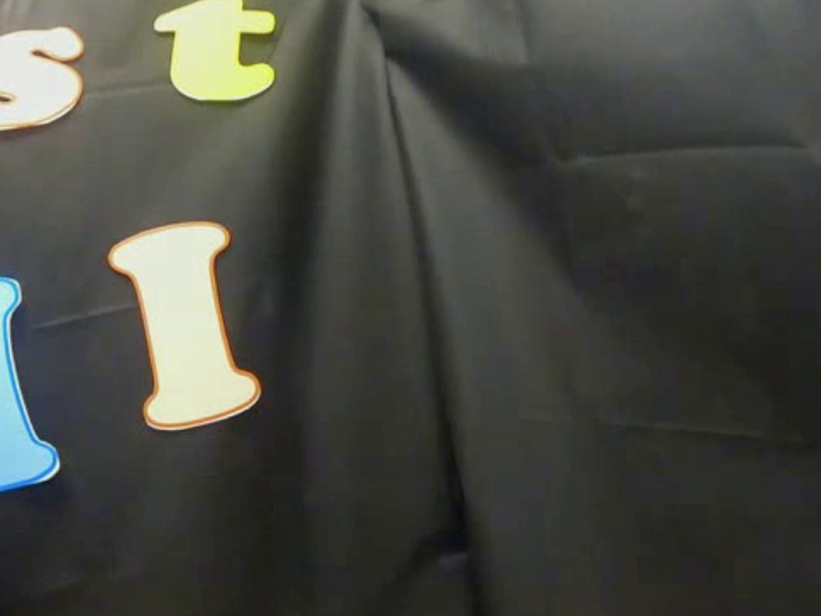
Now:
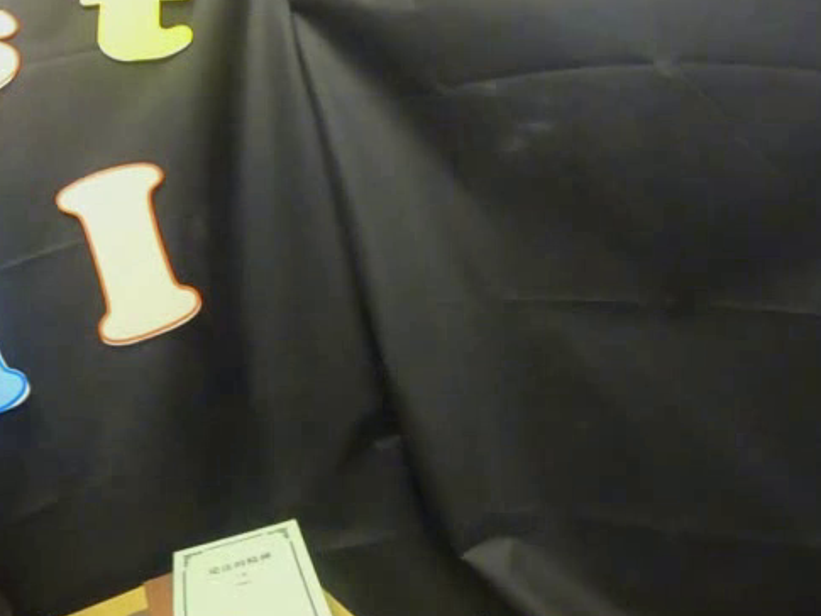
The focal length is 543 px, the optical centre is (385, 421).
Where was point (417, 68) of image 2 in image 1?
[523, 134]
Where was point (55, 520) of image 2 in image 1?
[74, 603]
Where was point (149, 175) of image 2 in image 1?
[214, 237]
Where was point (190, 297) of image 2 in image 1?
[248, 383]
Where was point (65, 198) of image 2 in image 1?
[118, 255]
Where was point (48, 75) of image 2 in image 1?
[112, 107]
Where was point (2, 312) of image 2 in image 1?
[37, 376]
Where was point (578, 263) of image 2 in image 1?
[696, 382]
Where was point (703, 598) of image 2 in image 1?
out of view
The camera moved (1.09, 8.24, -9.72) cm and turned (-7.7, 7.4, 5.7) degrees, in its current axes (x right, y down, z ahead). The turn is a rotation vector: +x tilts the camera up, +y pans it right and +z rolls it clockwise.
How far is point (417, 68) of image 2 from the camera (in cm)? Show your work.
In image 1: (523, 134)
Lens distortion: too large to triangulate
Depth by eye: about 66.8 cm
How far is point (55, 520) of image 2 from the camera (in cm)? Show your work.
In image 1: (74, 603)
Lens distortion: too large to triangulate
Depth by eye: about 72.2 cm
